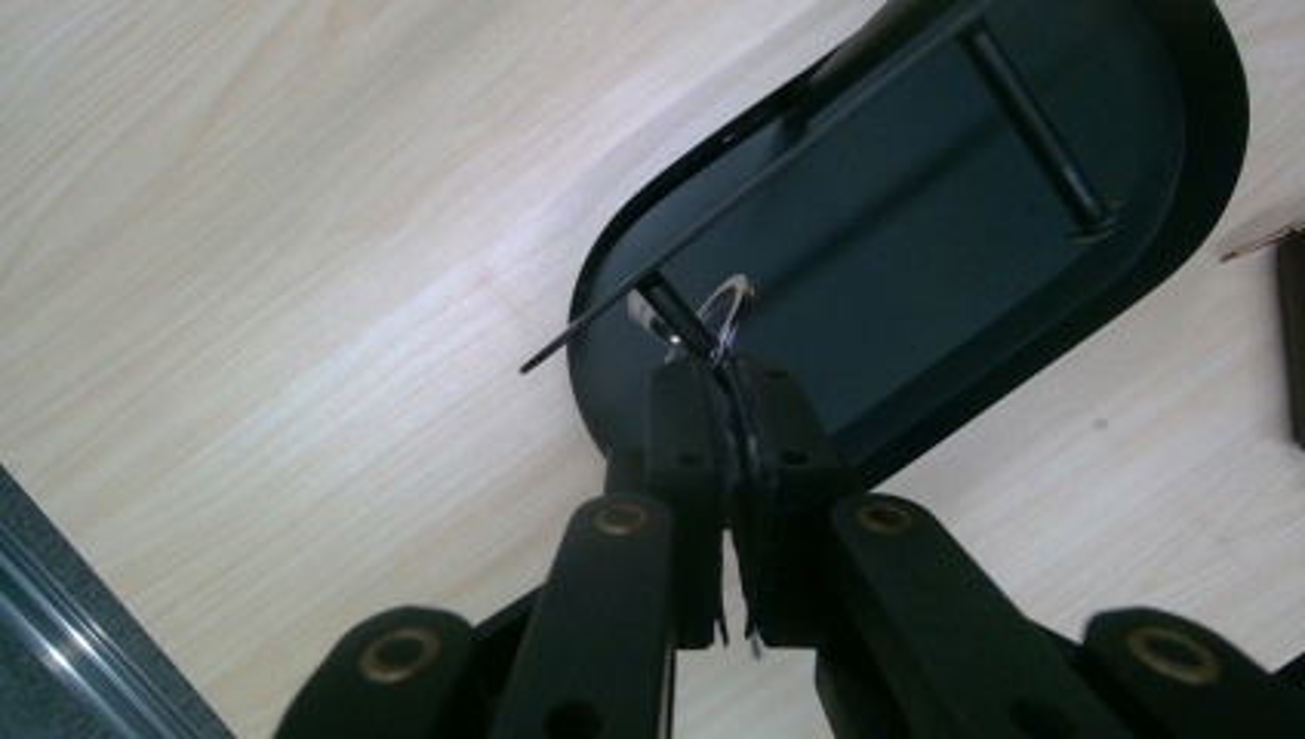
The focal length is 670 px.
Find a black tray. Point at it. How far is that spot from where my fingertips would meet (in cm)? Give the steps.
Where the fingertips would meet: at (709, 414), depth: about 11.4 cm
Black tray: at (940, 257), depth: about 28.8 cm
Forward = object depth - fingertip depth = 28.8 - 11.4 = 17.4 cm
Right of the fingertips: about 11.5 cm
Down from the fingertips: about -5.6 cm
Straight-line distance = sqrt(forward^2 + right^2 + down^2) = sqrt(17.4^2 + 11.5^2 + (-5.6)^2) = 21.6 cm
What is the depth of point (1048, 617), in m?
0.309
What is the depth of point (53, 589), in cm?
93.6
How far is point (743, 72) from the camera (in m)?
0.280
